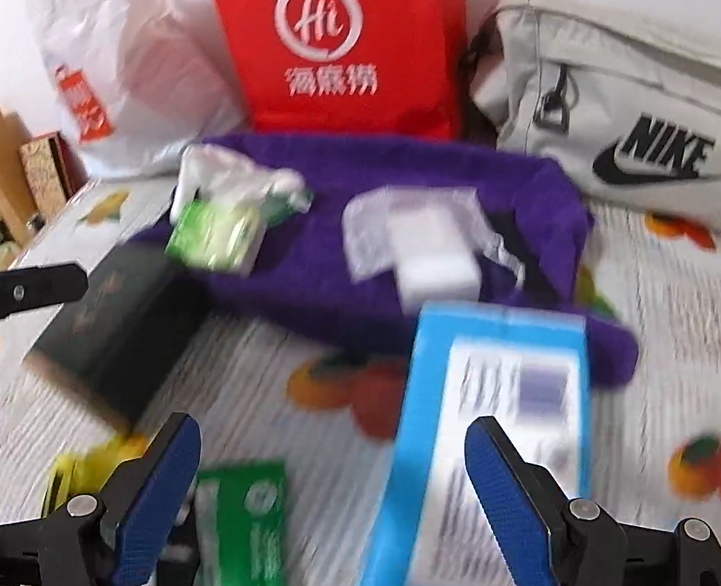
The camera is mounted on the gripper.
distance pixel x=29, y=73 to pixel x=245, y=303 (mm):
807
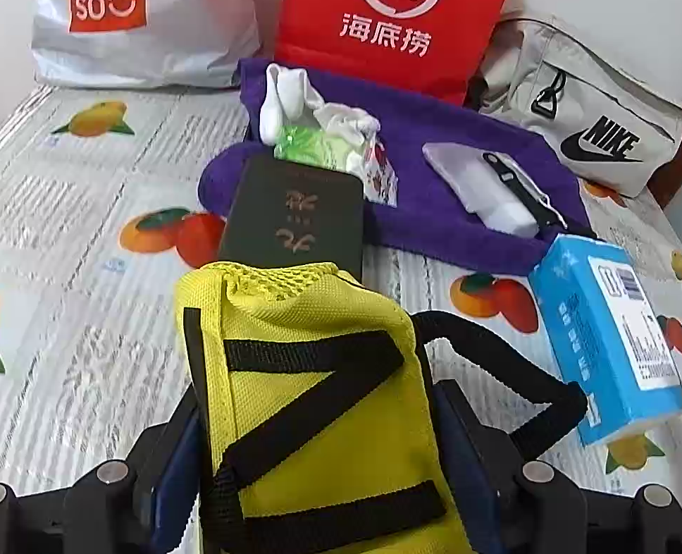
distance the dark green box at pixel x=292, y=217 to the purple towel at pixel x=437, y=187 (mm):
200
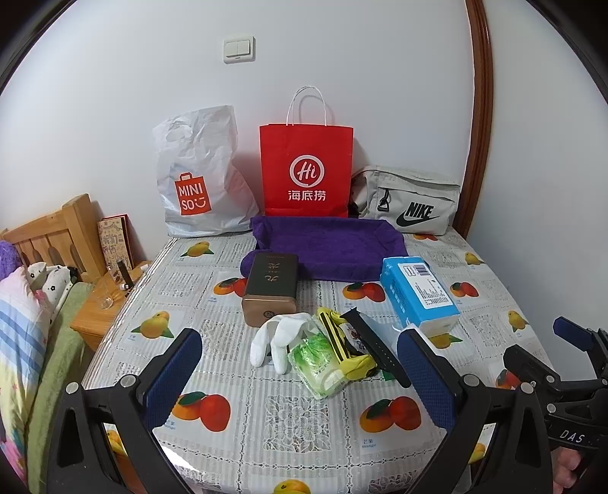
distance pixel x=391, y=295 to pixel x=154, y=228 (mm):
808
